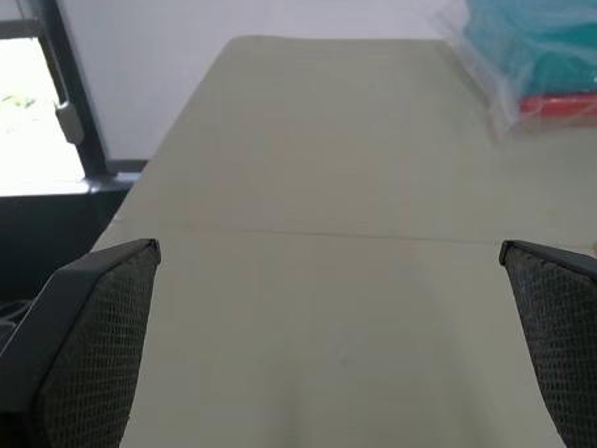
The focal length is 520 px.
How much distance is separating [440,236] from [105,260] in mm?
294

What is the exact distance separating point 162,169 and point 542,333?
0.395 metres

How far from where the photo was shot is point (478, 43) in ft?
1.715

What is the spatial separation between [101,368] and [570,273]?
7.1 centimetres

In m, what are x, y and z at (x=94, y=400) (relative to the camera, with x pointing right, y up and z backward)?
(-0.027, -0.024, -0.068)

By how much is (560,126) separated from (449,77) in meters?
0.137

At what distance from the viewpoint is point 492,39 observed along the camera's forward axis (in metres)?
0.498

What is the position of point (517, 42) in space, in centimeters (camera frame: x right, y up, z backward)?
(19.6, 16.3, -46.5)

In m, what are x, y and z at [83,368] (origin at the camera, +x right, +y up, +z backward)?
(-0.027, -0.018, -0.065)

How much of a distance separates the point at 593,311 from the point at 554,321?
0.012 metres

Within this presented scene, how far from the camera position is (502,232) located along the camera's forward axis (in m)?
0.347

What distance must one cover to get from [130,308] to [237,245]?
0.267 m

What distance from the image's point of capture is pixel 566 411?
8.1cm

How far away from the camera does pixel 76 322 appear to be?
6.5 cm

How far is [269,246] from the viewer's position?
1.139 ft

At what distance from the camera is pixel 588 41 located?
1.478 ft

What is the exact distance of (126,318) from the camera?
0.081m

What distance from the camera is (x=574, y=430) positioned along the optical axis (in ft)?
0.260
